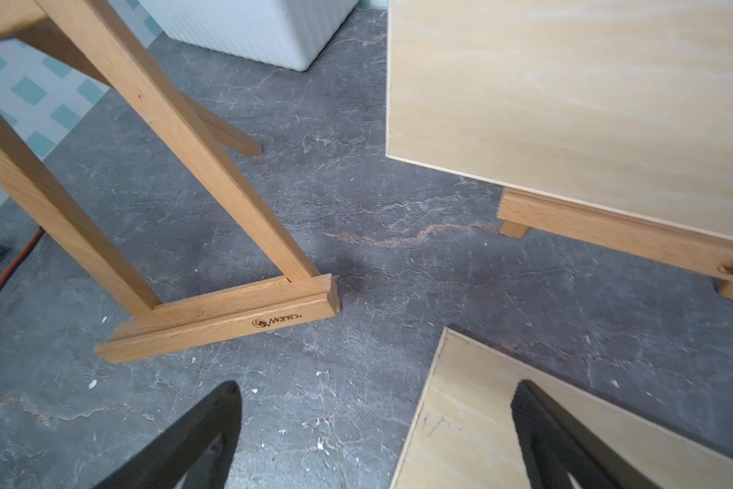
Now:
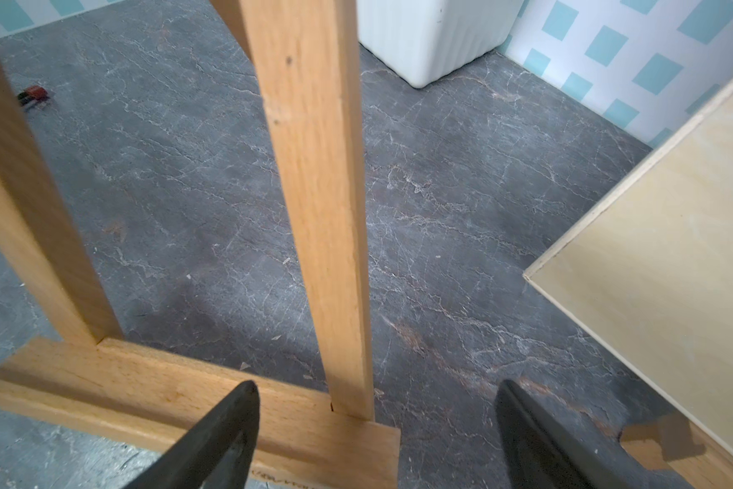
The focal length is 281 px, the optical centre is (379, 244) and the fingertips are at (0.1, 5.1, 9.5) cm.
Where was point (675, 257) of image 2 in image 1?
[433, 92]
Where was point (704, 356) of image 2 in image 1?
[482, 141]
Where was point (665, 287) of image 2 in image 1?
[441, 112]
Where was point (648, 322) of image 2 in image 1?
[449, 140]
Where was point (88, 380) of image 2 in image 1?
[154, 326]
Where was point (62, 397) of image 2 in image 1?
[141, 332]
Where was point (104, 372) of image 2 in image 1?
[161, 320]
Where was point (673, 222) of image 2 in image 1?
[419, 73]
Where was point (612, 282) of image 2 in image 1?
[421, 127]
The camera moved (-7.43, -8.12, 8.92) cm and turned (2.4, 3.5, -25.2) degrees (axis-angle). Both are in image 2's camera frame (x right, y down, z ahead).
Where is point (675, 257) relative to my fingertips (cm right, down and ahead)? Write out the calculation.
In image 1: (433, 92)
Lens distortion: small
Corrected for the turn = (433, 92) rotated by (-2.4, -3.5, 25.2) degrees = (470, 141)
Shift in x = 470 − 675 = -205 px
Pixels from centre = 470 − 379 = 91 px
Depth = (focal length × move right − pixels from centre × move ahead) / shift = (281 × (-7.43) − 91 × 8.92) / (-205) = (-2087.83 − 811.72) / (-205) = -2899.55 / (-205) = 14.1 cm
Right of the camera = (x − centre x) × depth / focal length = (675 − 379) × 14.1 / 281 = 14.9 cm
Down from the camera = (y − centre y) × depth / focal length = (257 − 244) × 14.1 / 281 = 0.7 cm
Offset = (right, down, depth) − fingertips = (14.9, 0.7, 14.1) − (0.1, 5.1, 9.5) = (14.8, -4.4, 4.6) cm
Between the fingers? no
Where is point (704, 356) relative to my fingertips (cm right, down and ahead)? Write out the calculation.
In image 1: (482, 141)
Lens distortion: small
Corrected for the turn = (482, 141) rotated by (-2.4, -3.5, 25.2) degrees = (493, 204)
Shift in x = 493 − 704 = -211 px
Pixels from centre = 493 − 379 = 114 px
Depth = (focal length × move right − pixels from centre × move ahead) / shift = (281 × (-7.43) − 114 × 8.92) / (-211) = (-2087.83 − 1016.88) / (-211) = -3104.71 / (-211) = 14.7 cm
Right of the camera ≈ 17.1 cm
Down from the camera ≈ 5.5 cm
Offset = (right, down, depth) − fingertips = (17.1, 5.5, 14.7) − (0.1, 5.1, 9.5) = (17.0, 0.4, 5.2) cm
Between the fingers? no
